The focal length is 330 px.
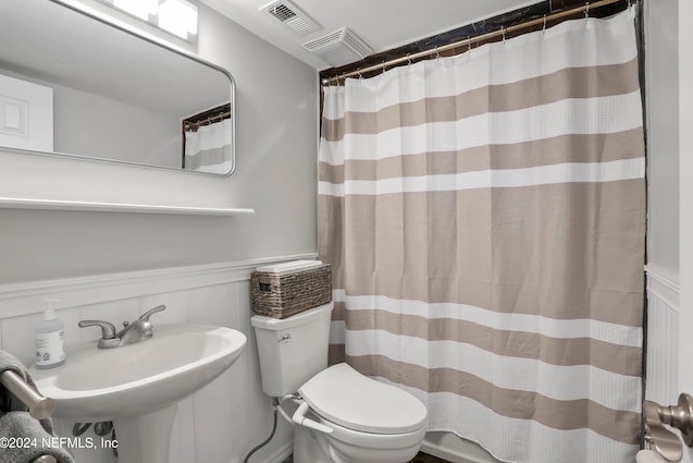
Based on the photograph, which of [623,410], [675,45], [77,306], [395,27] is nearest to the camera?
[675,45]

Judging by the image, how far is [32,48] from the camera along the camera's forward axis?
974 millimetres

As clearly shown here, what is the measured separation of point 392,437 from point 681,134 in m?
1.17

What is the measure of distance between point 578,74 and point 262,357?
1.79 metres

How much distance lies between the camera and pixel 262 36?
164 centimetres

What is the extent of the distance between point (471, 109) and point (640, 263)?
91cm

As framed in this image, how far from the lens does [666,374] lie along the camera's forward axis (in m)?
0.90

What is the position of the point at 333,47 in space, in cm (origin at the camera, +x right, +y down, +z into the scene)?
(-7, -95, 169)

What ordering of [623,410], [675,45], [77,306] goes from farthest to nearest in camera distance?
[623,410], [77,306], [675,45]

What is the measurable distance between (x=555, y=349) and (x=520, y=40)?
1.31 meters

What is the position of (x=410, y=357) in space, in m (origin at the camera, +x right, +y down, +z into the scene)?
(0.33, 0.66, 1.70)

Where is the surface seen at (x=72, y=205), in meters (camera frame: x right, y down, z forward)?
(-0.79, -0.08, 0.94)

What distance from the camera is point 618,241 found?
4.04 ft

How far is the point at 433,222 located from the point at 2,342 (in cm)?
162

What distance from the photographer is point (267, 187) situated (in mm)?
1675

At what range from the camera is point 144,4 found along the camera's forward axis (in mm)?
1208

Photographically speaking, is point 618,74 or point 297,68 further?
point 297,68

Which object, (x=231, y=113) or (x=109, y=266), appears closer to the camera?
(x=109, y=266)

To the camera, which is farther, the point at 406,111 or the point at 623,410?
the point at 406,111

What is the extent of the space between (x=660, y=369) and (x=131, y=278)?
5.60 feet

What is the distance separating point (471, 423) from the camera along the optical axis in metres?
1.56

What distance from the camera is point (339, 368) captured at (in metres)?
1.62

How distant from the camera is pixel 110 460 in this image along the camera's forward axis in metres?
1.09
